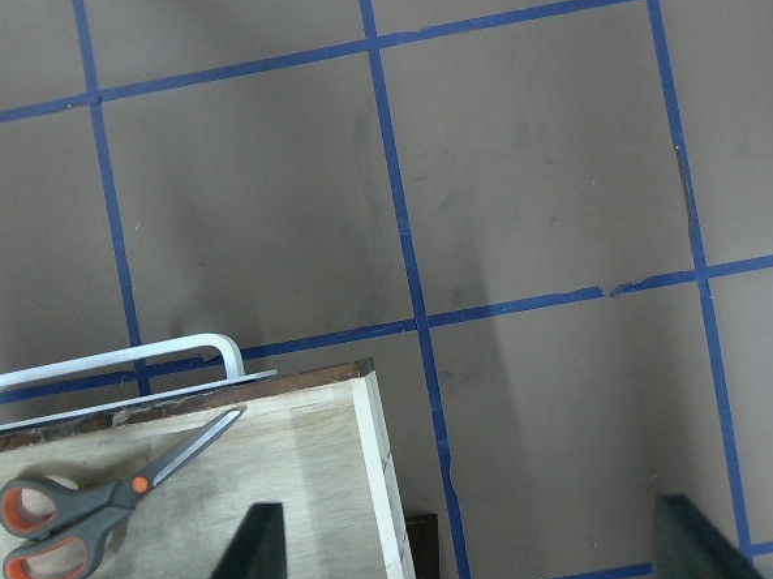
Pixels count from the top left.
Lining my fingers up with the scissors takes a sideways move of 22 centimetres left.
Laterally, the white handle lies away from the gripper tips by 13 centimetres left.
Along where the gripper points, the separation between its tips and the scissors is 19 centimetres.
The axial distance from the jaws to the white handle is 21 centimetres.
